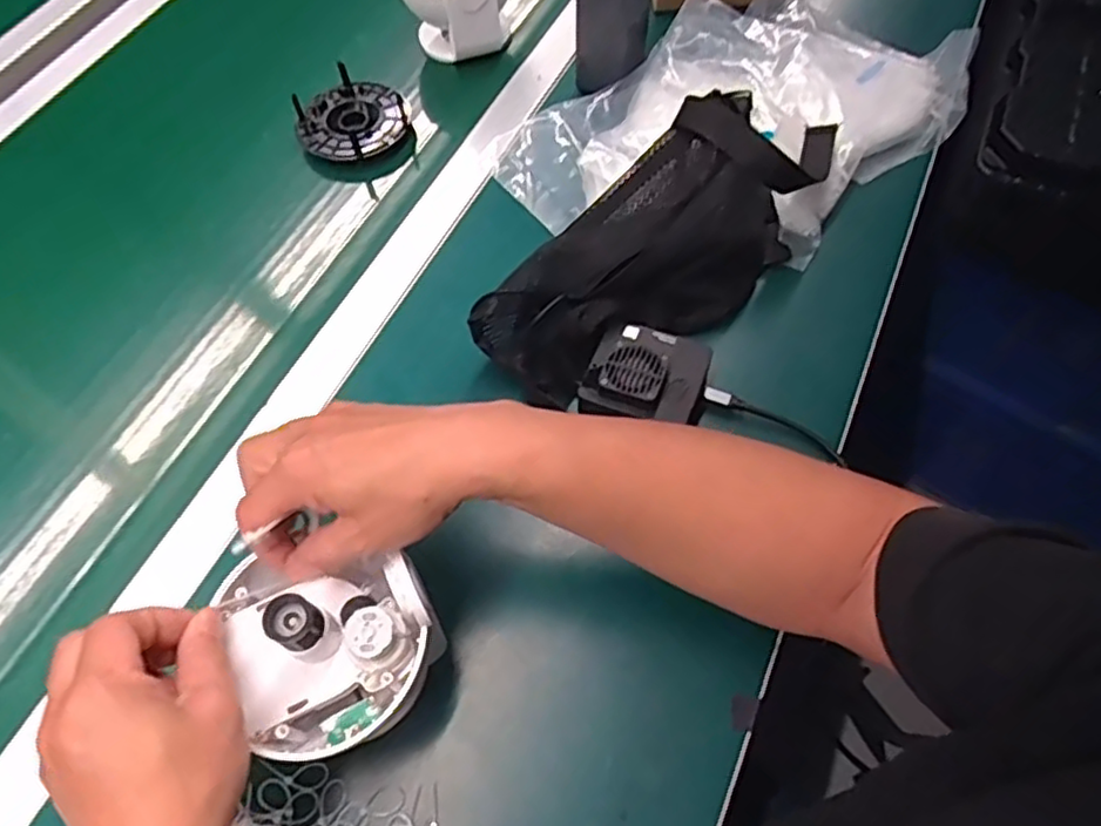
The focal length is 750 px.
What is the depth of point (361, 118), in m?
0.656
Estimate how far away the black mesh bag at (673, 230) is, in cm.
54.6
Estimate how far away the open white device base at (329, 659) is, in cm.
38.4
